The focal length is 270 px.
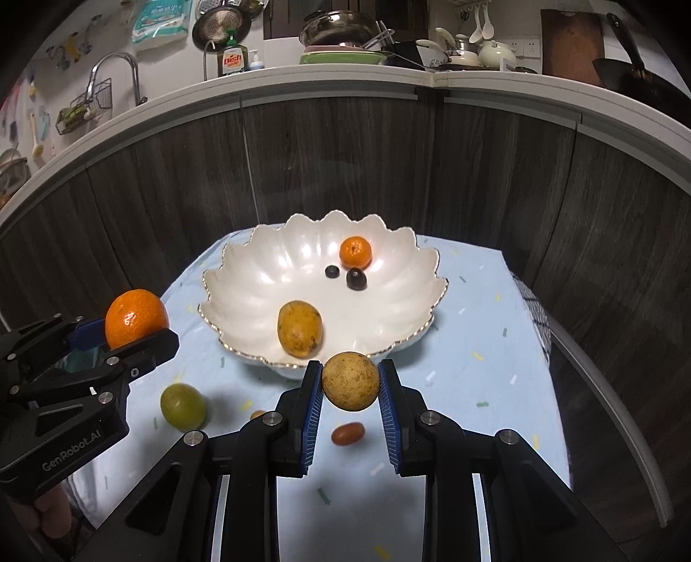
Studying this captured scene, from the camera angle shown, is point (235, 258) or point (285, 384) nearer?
point (285, 384)

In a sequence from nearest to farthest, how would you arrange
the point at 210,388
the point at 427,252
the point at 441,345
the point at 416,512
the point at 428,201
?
the point at 416,512, the point at 210,388, the point at 441,345, the point at 427,252, the point at 428,201

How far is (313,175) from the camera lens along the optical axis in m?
0.546

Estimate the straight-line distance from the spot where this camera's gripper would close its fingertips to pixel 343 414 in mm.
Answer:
126

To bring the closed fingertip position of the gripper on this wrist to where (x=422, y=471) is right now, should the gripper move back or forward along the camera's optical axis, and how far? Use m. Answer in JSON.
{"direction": "back", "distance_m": 0.067}

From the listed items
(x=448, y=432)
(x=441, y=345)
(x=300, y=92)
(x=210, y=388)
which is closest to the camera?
(x=448, y=432)

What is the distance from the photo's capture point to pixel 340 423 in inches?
8.83

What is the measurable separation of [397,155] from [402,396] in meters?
0.623

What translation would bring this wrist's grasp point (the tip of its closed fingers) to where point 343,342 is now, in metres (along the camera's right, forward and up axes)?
(-0.008, 0.162, -0.012)

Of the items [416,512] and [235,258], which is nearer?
[416,512]

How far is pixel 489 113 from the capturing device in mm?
362

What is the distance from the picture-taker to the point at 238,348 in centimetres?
23.3

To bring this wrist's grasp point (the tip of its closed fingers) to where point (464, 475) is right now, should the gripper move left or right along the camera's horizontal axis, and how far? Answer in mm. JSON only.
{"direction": "right", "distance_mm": 26}

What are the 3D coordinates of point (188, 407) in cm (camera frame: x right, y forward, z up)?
(-14.8, 19.7, -10.0)

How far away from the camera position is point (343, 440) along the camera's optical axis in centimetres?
20.5

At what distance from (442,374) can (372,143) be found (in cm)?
51.6

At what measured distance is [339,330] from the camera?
1.000ft

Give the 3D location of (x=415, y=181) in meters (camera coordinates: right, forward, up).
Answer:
(0.171, 0.630, 0.302)

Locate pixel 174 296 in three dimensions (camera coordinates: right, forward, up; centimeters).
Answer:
(-27.6, 35.6, 0.3)

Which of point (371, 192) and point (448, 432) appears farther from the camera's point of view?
point (371, 192)

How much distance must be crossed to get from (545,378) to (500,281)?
0.177 m

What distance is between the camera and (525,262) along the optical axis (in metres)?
0.408

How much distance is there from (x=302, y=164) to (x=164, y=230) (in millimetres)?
355

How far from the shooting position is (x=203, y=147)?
422 millimetres

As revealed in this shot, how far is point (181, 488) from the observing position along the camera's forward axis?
0.134 ft

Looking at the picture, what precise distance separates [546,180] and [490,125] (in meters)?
0.162

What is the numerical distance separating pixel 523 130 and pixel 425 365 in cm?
41.4
